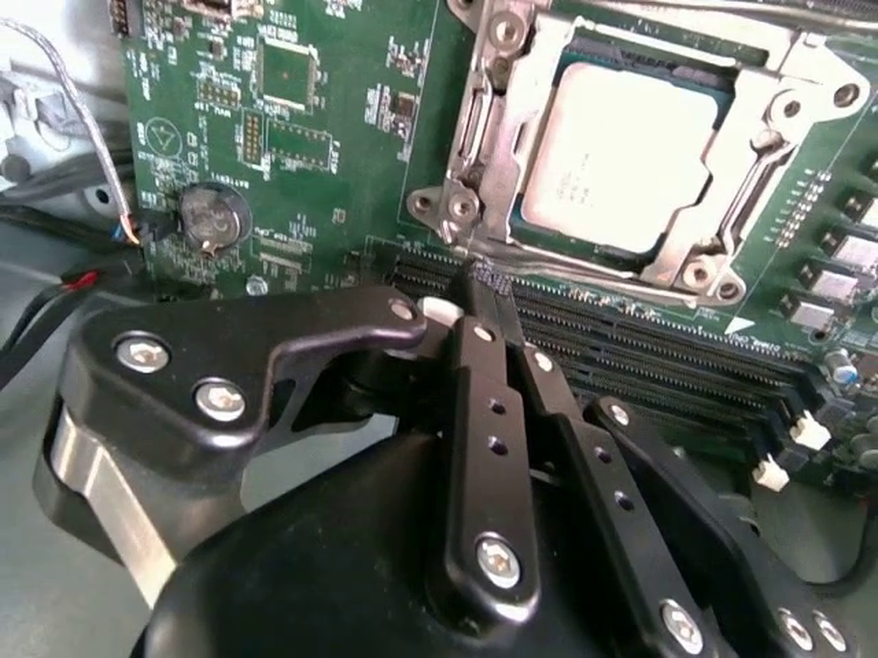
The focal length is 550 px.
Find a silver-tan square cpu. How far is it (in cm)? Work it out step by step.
Position in the image: (629, 154)
Edge pixels: (598, 245), (649, 77)
Span in the image = √((649 − 598)² + (245 − 77)²) = 176 px
True span ≈ 4.4 cm
Depth = focal length × true span / span in the image = 550 × 4.4 / 176 = 13.8 cm
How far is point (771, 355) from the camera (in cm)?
16.9
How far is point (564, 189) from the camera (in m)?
0.146
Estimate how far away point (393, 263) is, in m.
0.176
